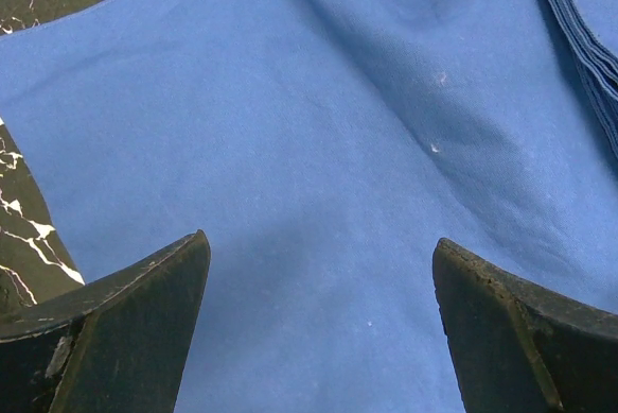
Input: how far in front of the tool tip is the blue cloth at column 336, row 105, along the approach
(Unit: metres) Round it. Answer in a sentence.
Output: The fingertips would draw level with the blue cloth at column 336, row 105 after a forward move of 0.12 m.
